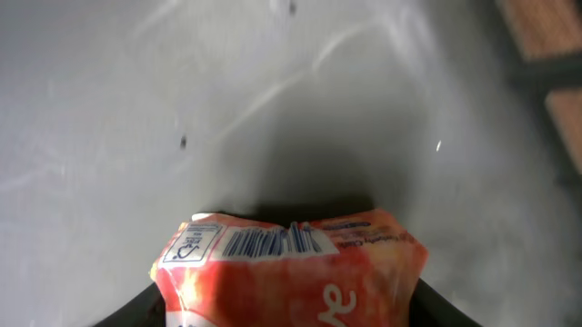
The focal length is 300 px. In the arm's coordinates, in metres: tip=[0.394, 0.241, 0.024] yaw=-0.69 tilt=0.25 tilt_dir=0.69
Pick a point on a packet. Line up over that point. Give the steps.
Packet: pixel (245, 272)
Spot straight below the gripper: (287, 260)
Error right in the picture ≈ -0.010 m
Error up in the picture ≈ 0.018 m, ignoring height (the point only appears below the landing spot because of the viewpoint)
Picture right, in the arm's axes = (cos(yaw), sin(yaw)) = (cos(-0.69), sin(-0.69)) = (0.771, -0.637)
Picture up, in the arm's axes = (-sin(yaw), cos(yaw)) = (0.637, 0.771)
Move = error right · picture right + error up · picture up = -0.010 · (0.771, -0.637) + 0.018 · (0.637, 0.771) = (0.004, 0.020) m
Goal = tip + move = (0.394, 0.241) + (0.004, 0.020) = (0.398, 0.261) m
Length of the move = √(0.004² + 0.020²) = 0.02040 m
Lined up already (within 0.02 m)? 0.02040 ≥ 0.02, so no
